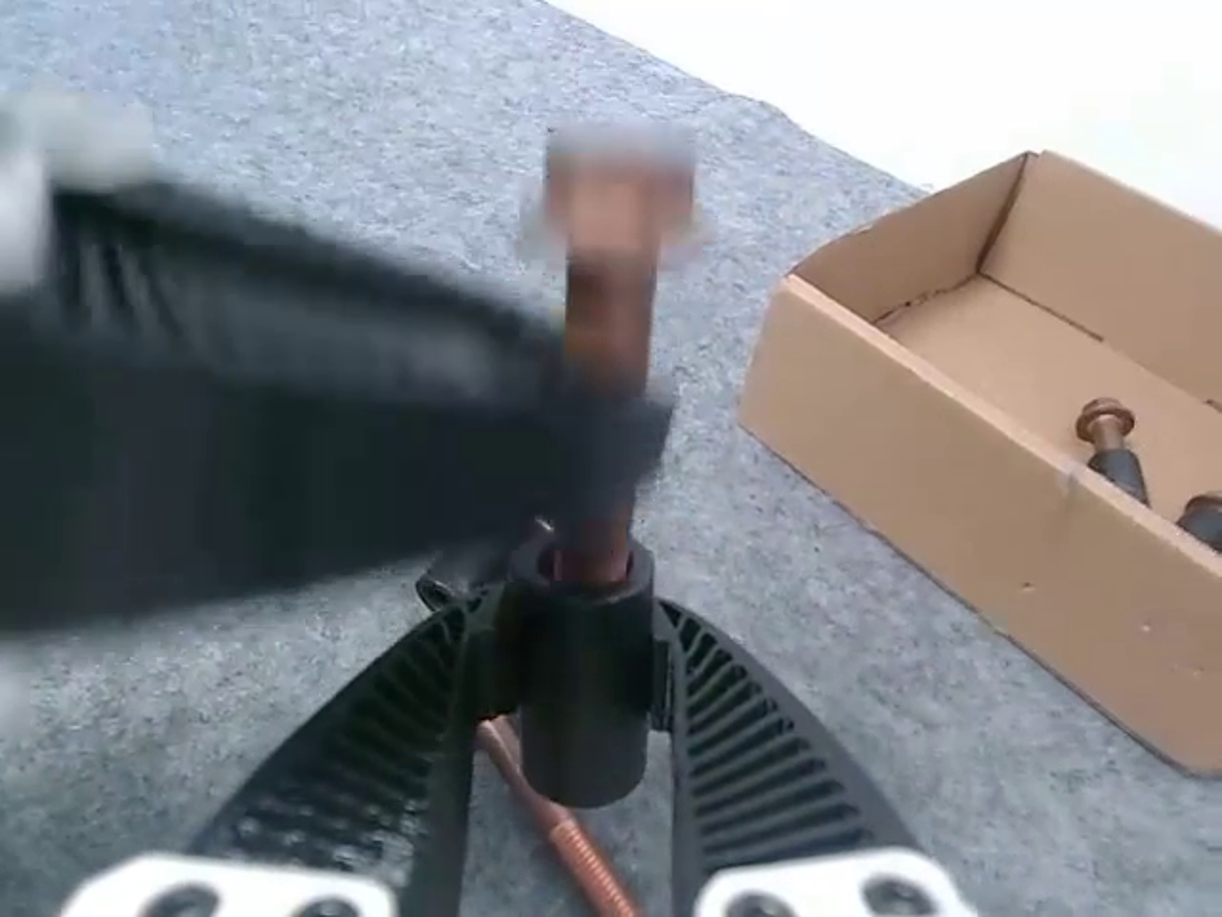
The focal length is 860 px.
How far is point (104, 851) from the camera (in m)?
0.20
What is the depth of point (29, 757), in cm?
21.5
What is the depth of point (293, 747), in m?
0.09
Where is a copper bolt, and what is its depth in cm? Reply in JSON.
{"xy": [1104, 421], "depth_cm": 34.0}
